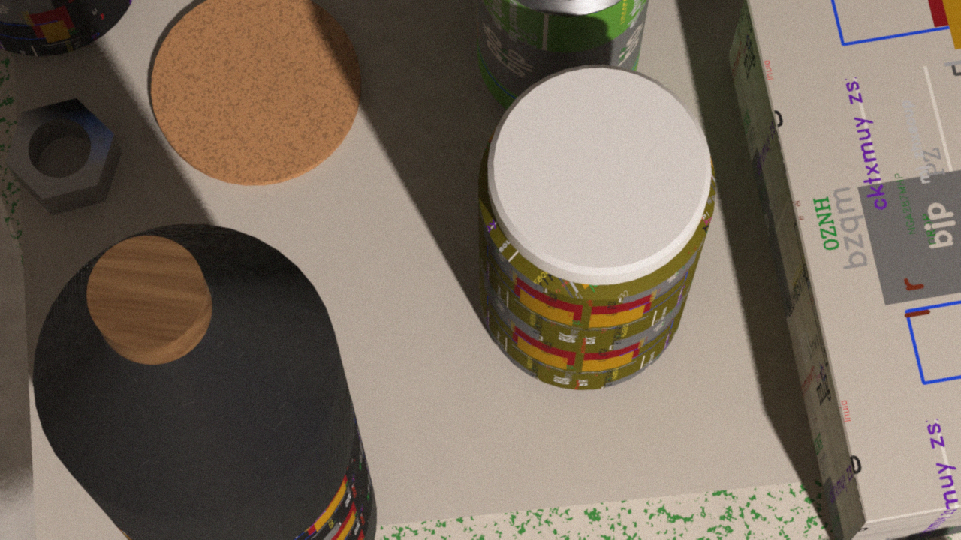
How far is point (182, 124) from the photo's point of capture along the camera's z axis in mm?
906

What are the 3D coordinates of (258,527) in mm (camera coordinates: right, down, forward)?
(-66, 77, 662)

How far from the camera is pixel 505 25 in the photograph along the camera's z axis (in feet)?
2.713

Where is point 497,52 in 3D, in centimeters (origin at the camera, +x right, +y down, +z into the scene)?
(0.7, -8.4, 85.9)

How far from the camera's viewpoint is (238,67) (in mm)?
914

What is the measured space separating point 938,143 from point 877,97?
2.9cm

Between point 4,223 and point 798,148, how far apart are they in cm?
100.3

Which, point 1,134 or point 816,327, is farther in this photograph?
point 1,134

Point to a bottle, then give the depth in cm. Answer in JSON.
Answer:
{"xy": [203, 393], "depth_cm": 59.4}

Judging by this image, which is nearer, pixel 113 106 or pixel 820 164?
pixel 820 164

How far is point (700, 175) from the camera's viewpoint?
0.742m

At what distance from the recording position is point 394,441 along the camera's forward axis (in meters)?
0.872

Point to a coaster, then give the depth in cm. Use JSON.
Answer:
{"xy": [256, 88], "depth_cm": 91.1}

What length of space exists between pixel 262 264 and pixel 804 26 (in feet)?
0.991

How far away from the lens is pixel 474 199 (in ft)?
2.956

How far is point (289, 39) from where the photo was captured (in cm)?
91.7

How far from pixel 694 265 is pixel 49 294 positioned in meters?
0.269

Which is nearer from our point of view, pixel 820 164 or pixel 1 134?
pixel 820 164

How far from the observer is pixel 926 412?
2.649ft
